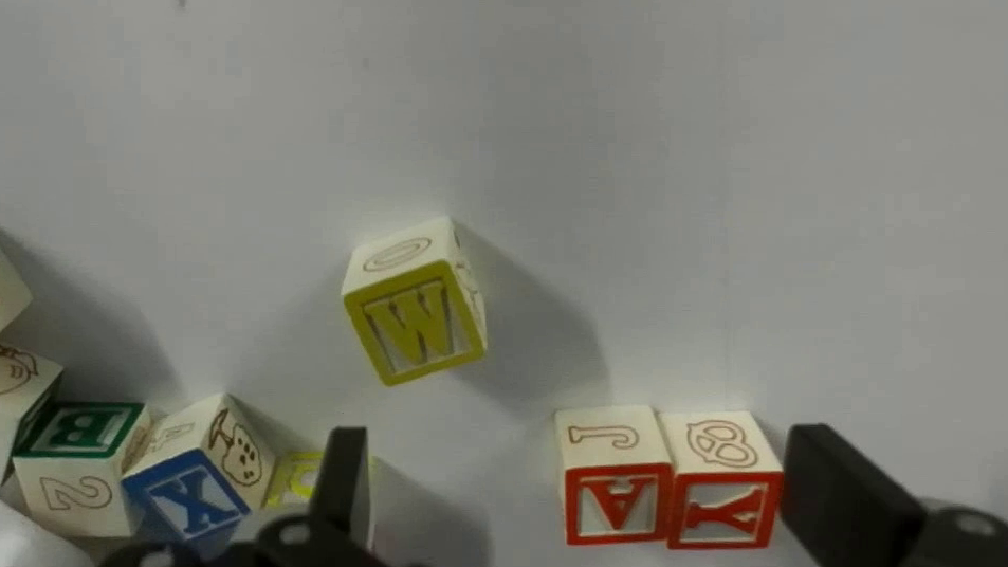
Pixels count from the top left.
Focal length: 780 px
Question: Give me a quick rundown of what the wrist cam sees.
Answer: Several wooden letter blocks sit on a plain pale surface, with dark gripper fingers coming in from the bottom edge. One block with a W stands apart near the middle, two touching blocks with A and Y are at the lower right, and more are grouped at the lower left. The upper part of the surface is mostly empty.

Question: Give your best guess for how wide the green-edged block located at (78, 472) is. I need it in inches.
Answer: 1.3

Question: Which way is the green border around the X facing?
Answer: The border around the X is blue, not green, and it faces toward the bottom of the view.

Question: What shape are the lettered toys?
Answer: They're cubes.

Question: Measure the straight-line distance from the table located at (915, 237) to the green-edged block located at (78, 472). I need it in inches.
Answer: 9.6

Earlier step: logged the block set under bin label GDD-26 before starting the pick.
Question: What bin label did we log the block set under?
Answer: The block set was logged under bin label GDD-26.

